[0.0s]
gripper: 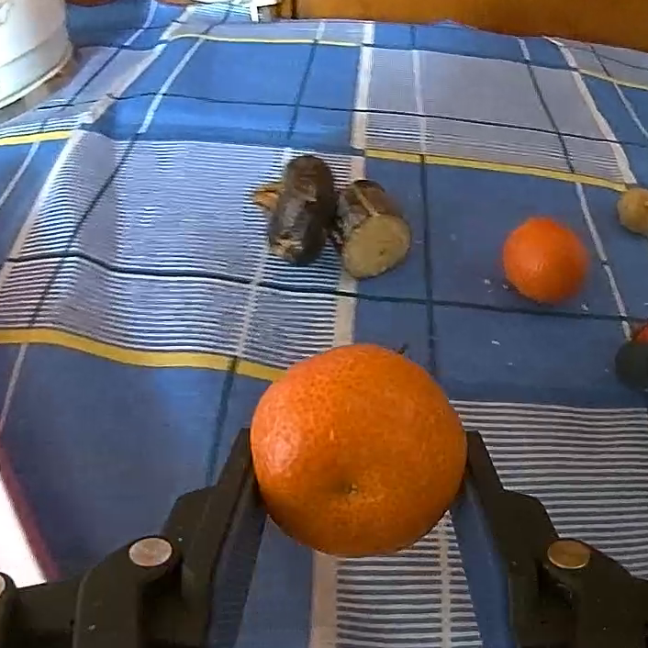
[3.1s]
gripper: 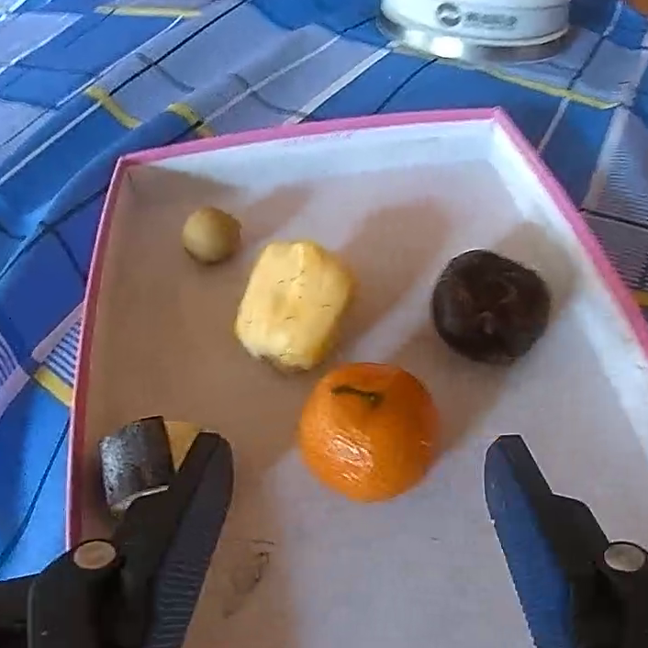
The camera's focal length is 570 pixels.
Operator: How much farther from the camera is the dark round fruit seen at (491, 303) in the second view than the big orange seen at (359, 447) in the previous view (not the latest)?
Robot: 9.6 centimeters.
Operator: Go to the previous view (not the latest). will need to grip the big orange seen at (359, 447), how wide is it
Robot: 3.8 centimeters.
